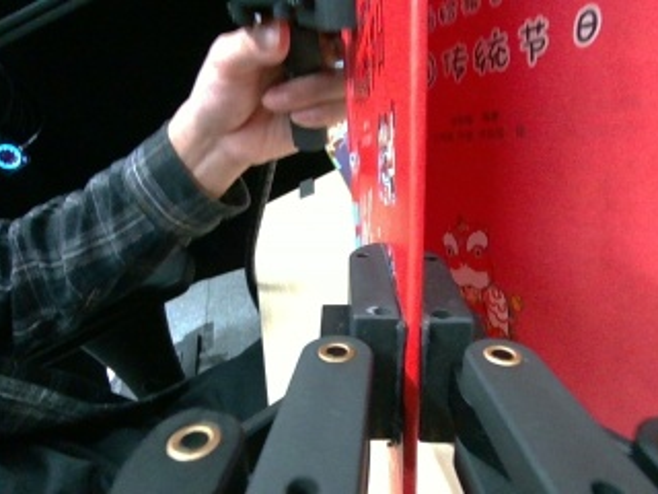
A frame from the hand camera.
> Depth-wise, pixel (x=564, y=359) or pixel (x=223, y=101): which comes first?
pixel (x=564, y=359)
> Ranking pixel (x=68, y=466) and pixel (x=582, y=379) by distance from the camera, which comes out farther?
pixel (x=68, y=466)
> Estimate the true distance between pixel (x=564, y=359) and pixel (x=432, y=460). In m, please.
0.115
> Which is nearer in depth, pixel (x=95, y=320) or pixel (x=595, y=293)?
pixel (x=595, y=293)
> How far into the scene is pixel (x=432, y=460), counting from the camera, in m?
0.248
> Between pixel (x=595, y=293) and pixel (x=223, y=101), what's the distance, in m?
0.225
